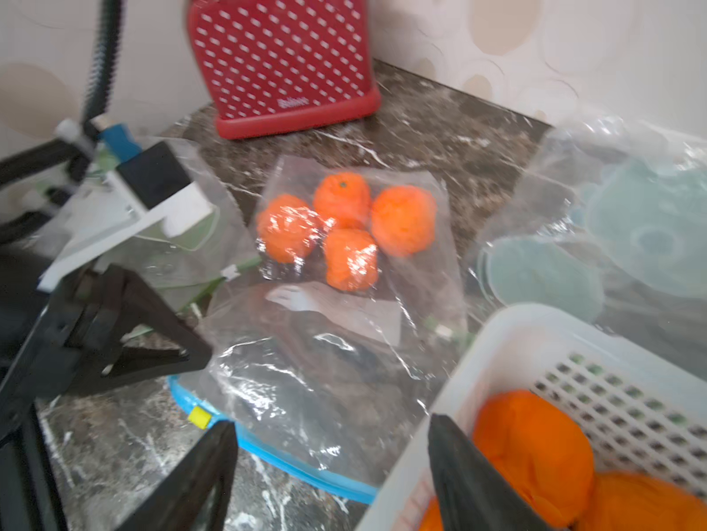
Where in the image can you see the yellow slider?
(200, 417)

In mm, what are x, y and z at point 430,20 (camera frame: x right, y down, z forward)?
(132, -400, 528)

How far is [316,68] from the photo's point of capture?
16.56 inches

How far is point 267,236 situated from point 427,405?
231 mm

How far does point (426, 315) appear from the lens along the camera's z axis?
12.60 inches

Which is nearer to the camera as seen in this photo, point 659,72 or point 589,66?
point 659,72

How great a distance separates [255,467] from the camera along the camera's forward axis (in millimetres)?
257

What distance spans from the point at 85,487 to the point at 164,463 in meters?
0.07

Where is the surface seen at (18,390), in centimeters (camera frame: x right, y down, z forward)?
(-15.6, 5.4, 12.6)

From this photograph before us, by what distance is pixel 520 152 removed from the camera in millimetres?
438

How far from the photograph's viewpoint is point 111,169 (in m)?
0.15

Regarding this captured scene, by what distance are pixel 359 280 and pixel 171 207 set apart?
0.20 m

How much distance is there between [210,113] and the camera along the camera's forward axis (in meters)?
0.55

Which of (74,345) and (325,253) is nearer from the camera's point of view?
(74,345)

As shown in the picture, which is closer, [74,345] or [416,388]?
[74,345]

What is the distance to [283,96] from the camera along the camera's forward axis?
0.44 metres

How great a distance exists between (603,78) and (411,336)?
0.43 m

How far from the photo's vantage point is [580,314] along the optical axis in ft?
1.01
